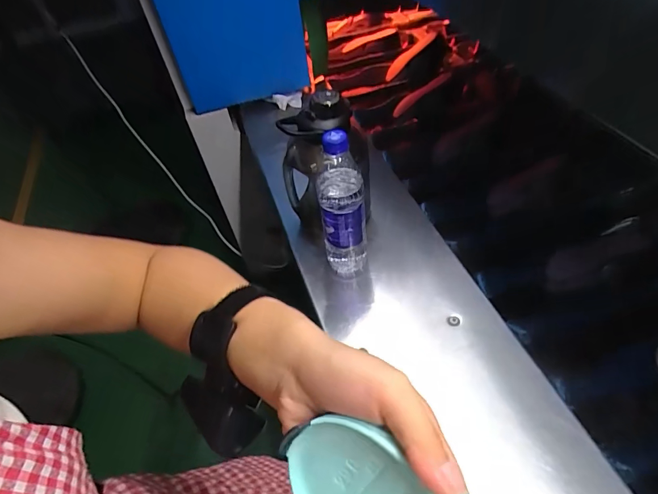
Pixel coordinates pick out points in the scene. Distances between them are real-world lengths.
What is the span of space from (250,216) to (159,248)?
3.518 feet

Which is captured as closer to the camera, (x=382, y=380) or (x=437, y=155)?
(x=382, y=380)

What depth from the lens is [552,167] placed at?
2.436 feet

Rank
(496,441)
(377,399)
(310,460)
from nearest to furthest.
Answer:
(377,399) → (310,460) → (496,441)

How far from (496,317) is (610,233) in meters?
0.303

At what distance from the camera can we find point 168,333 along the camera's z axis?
0.327 m

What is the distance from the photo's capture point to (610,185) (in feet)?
2.323

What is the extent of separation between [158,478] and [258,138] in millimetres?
779

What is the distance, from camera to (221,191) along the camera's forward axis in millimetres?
1281

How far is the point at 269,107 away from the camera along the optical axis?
3.559ft

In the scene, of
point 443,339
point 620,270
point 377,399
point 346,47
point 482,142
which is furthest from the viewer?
point 346,47

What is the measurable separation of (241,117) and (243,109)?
0.089 feet

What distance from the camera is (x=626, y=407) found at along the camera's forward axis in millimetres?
553

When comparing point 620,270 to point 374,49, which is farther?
point 374,49

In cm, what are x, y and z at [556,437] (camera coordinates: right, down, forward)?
(25.3, 21.1, 44.2)

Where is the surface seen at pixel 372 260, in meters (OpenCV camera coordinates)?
(0.072, 0.023, 0.671)

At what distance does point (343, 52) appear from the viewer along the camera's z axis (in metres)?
1.329

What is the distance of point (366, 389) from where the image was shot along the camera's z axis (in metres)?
0.193

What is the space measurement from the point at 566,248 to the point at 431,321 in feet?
0.868

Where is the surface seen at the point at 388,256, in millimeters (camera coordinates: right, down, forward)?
(98, 16, 670)

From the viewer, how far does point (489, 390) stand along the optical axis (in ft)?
1.606

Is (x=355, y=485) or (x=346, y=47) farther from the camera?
(x=346, y=47)

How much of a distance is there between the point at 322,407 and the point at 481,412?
0.347 m
